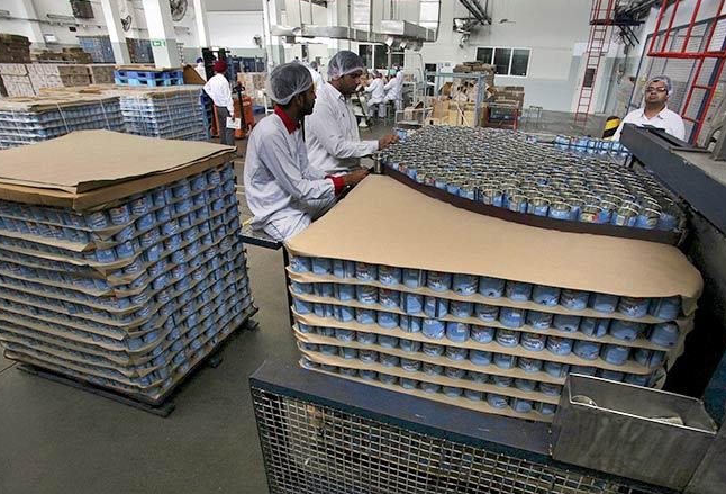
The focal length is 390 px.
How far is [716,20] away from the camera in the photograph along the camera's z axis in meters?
5.02

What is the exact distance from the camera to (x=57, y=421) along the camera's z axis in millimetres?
2464

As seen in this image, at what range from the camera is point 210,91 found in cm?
786

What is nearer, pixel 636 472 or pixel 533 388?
pixel 636 472

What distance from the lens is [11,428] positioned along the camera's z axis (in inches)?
95.6

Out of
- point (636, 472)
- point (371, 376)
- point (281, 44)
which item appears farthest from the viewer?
point (281, 44)

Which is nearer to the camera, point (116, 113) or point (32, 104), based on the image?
point (32, 104)

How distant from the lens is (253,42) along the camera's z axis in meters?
24.5

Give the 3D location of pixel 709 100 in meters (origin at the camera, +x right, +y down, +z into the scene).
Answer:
(4.16, -1.75, 4.71)

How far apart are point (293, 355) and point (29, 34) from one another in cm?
2296

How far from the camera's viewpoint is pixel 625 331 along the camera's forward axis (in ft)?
4.07

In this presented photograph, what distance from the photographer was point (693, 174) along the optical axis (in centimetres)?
118

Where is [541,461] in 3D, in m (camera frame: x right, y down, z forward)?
(0.39, 0.47, 0.87)

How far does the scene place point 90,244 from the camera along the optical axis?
6.57 feet

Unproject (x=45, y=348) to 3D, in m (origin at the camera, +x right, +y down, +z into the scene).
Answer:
(-2.13, 0.68, 2.62)

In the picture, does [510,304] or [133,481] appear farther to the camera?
[133,481]

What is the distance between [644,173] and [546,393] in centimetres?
140

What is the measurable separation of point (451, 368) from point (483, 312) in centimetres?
29

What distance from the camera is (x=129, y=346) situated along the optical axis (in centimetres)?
230

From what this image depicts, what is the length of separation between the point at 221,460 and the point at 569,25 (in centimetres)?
1968

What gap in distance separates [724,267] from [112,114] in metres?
7.20

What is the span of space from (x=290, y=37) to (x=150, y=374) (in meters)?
7.52

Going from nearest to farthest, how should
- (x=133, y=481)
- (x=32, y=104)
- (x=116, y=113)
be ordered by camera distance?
(x=133, y=481) → (x=32, y=104) → (x=116, y=113)
